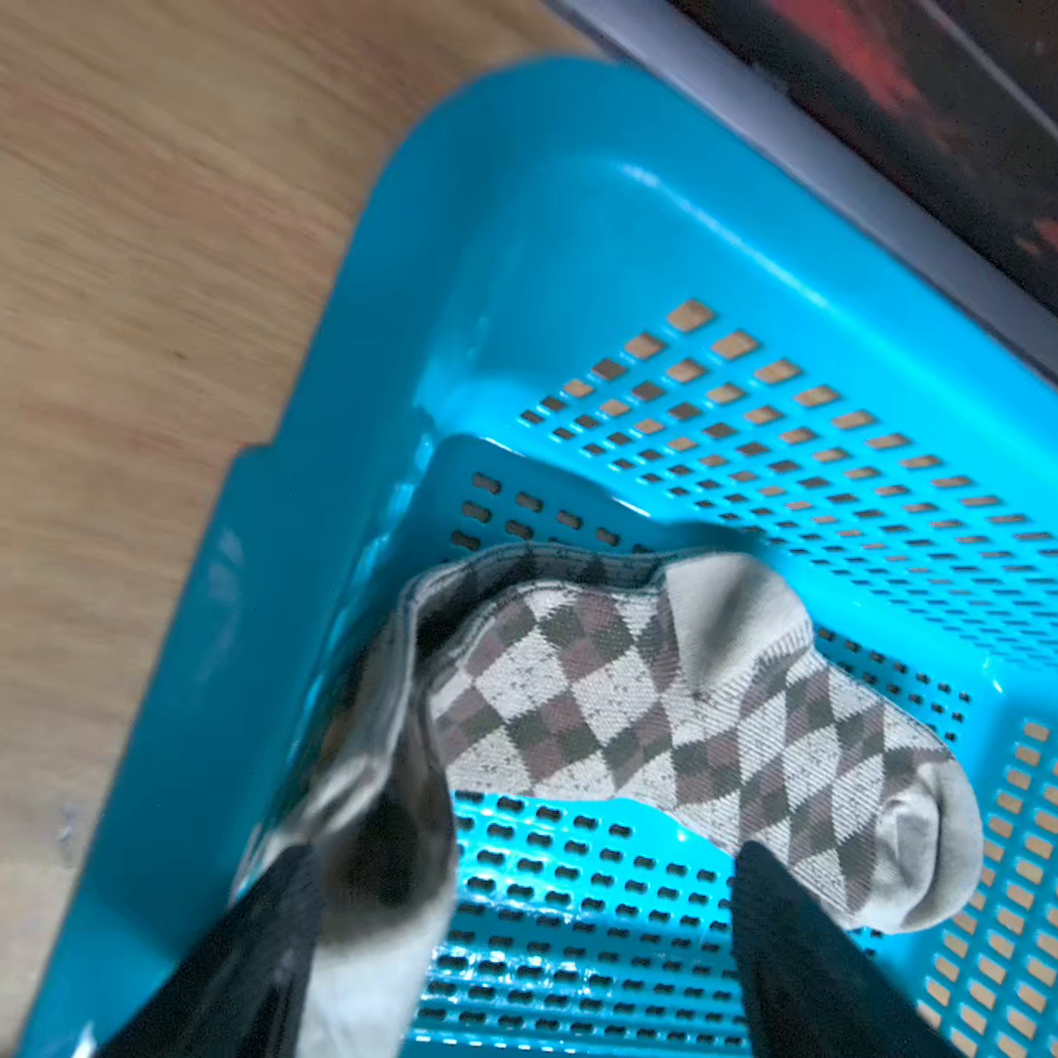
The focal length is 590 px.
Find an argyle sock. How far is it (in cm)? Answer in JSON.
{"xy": [640, 677], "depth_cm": 19.0}
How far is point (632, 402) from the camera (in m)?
0.145
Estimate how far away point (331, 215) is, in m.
0.166
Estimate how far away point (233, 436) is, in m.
0.165
